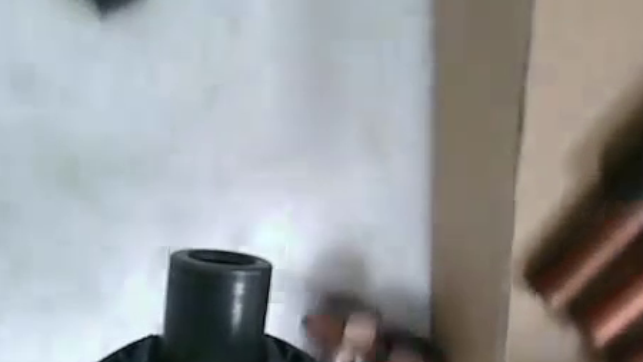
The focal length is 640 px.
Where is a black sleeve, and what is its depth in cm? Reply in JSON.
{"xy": [217, 301], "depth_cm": 11.3}
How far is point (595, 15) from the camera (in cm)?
14.4
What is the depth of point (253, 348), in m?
0.12
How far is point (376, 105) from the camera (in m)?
0.15
